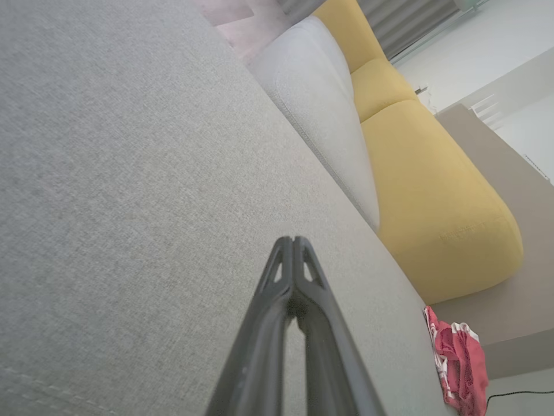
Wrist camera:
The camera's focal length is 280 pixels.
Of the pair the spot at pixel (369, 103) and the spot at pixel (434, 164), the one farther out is the spot at pixel (369, 103).
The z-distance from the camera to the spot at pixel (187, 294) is 190 mm.
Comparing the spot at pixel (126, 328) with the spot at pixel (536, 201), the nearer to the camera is the spot at pixel (126, 328).
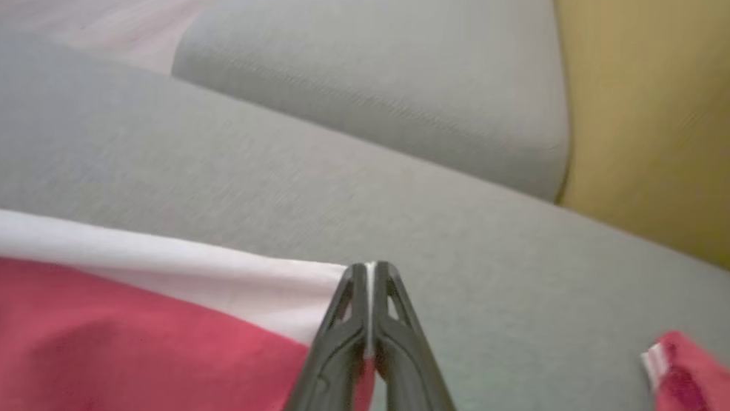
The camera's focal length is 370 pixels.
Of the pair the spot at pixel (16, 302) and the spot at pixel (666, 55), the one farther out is the spot at pixel (666, 55).
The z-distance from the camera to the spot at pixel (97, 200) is 242 mm.
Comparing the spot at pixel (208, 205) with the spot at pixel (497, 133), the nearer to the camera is the spot at pixel (208, 205).
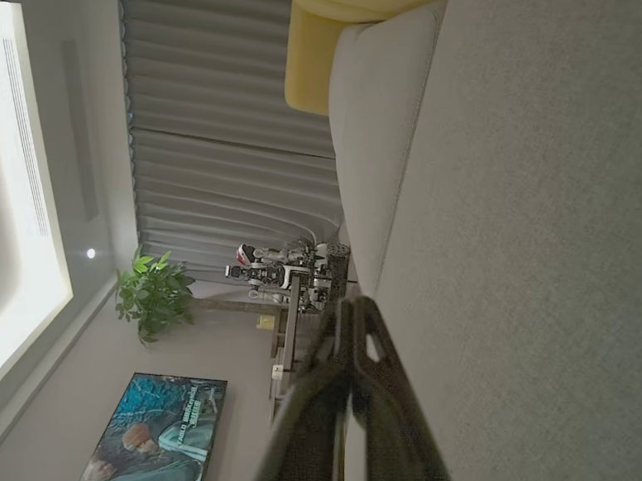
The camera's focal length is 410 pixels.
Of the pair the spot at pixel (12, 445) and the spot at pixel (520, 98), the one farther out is the spot at pixel (12, 445).
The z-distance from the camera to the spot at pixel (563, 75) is 199 mm.
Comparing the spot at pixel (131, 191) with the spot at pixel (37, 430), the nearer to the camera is the spot at pixel (37, 430).
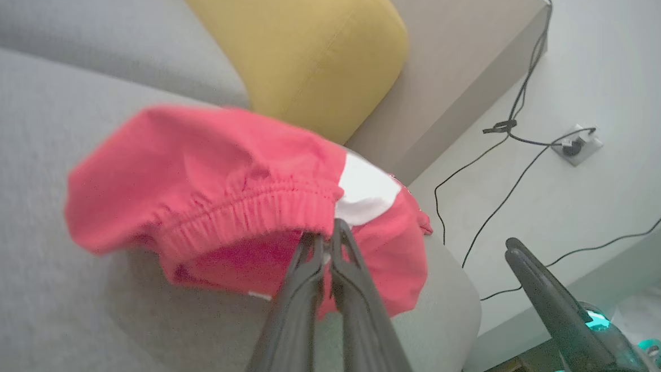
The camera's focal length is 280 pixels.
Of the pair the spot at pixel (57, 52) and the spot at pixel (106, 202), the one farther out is the spot at pixel (57, 52).
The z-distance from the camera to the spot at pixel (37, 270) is 131 mm.
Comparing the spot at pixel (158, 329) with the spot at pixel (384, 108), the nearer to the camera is the spot at pixel (158, 329).
